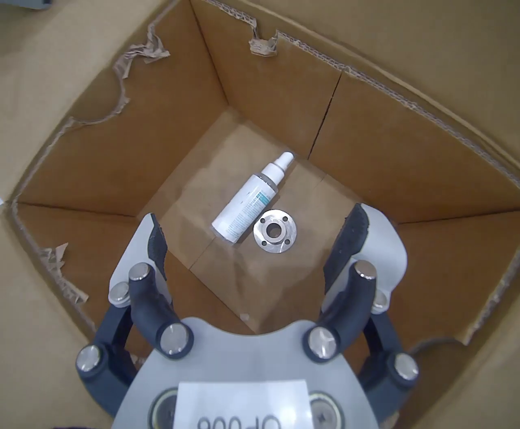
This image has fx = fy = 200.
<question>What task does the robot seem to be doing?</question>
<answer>It seems to be reaching into a cardboard box to pick out an item.</answer>
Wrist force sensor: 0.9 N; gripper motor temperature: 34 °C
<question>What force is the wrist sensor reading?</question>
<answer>0.9 N</answer>
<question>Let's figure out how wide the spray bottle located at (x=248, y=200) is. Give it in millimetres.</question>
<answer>39mm.</answer>
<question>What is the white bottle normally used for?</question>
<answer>It is normally used to hold a liquid and spray it out.</answer>
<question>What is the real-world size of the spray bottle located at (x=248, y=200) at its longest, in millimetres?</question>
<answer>135mm.</answer>
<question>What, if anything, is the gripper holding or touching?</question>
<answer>The gripper is open and isn't holding anything.</answer>
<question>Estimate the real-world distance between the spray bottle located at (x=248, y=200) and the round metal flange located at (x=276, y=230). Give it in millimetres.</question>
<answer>60mm.</answer>
